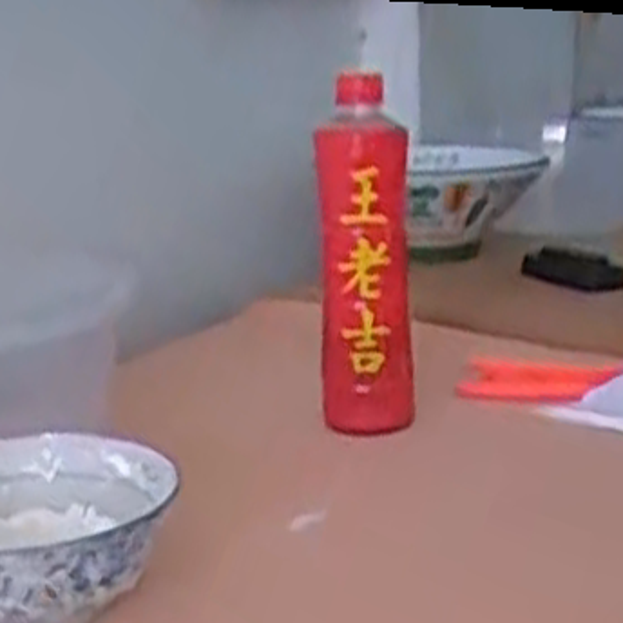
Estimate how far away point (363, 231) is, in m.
0.829
